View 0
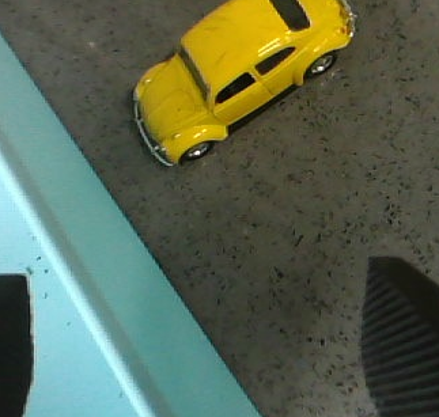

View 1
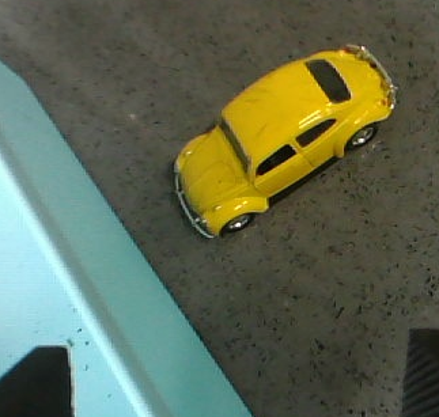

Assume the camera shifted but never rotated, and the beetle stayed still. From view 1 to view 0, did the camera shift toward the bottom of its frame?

Yes.

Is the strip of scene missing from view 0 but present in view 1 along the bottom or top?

Top.

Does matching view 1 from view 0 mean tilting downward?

No.

